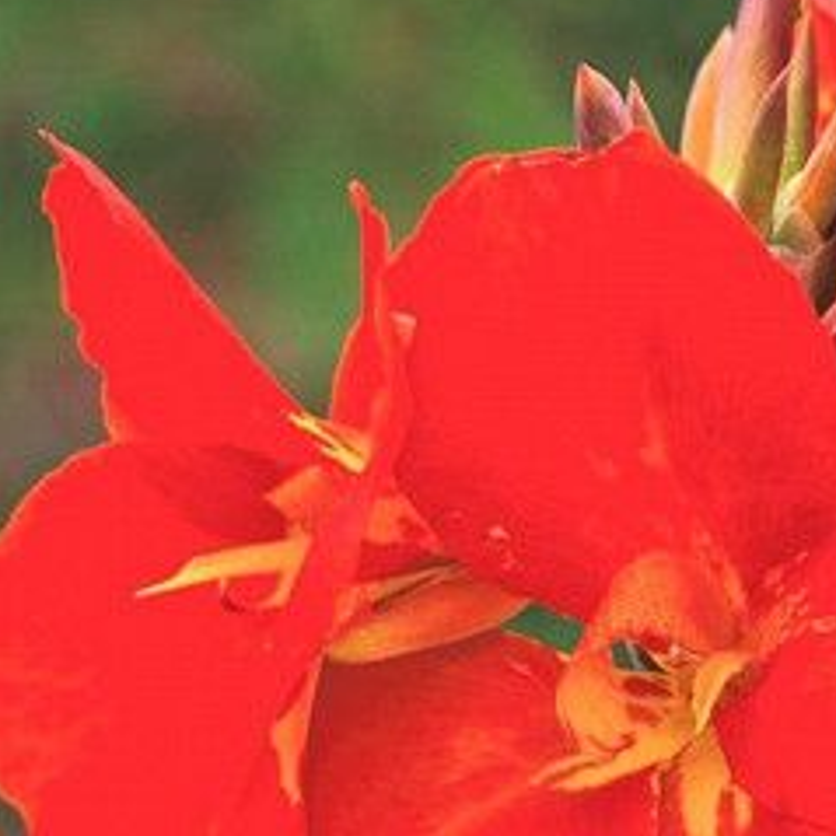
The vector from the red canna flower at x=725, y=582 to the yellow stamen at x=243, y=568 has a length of 5 centimeters.
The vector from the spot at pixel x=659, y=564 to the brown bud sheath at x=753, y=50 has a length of 7 centimeters.
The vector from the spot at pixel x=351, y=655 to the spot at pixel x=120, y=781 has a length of 3 centimeters.
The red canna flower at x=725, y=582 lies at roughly 52 centimeters from the camera.
